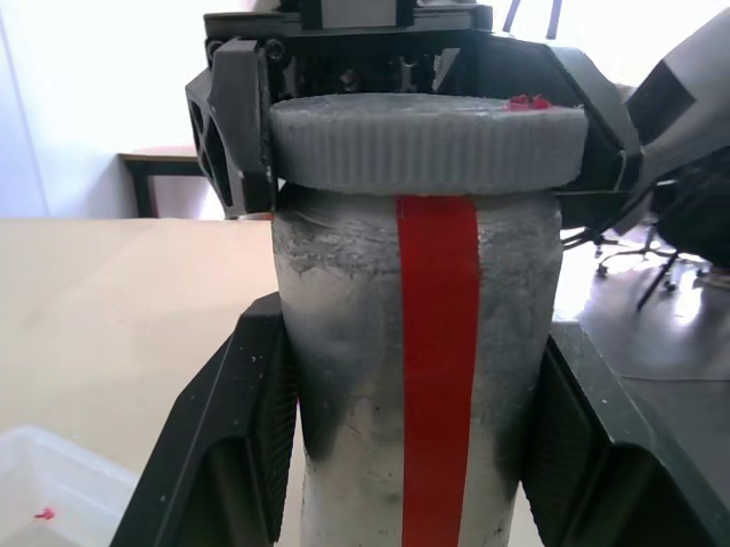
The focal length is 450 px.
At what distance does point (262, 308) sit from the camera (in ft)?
0.272

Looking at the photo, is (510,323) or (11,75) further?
(11,75)

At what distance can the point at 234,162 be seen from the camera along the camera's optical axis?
0.063 m

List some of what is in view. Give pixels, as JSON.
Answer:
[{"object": "clear jar", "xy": [411, 376]}]

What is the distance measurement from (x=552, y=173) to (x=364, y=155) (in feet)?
0.086

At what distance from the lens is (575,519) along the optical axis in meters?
0.063

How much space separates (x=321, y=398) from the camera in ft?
0.243

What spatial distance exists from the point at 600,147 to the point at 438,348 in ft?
0.141

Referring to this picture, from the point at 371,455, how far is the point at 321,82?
0.313 feet

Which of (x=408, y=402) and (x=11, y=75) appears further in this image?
(x=11, y=75)

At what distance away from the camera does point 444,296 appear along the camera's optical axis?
60 millimetres

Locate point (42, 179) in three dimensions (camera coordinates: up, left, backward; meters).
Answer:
(0.203, 0.689, -0.945)

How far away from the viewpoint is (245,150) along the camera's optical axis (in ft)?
0.209

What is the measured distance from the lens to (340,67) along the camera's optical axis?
11.9 centimetres

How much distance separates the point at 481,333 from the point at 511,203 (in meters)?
0.019

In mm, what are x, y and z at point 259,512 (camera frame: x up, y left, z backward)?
(-36, 16, -67)

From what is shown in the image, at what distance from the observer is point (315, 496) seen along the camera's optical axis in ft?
0.281
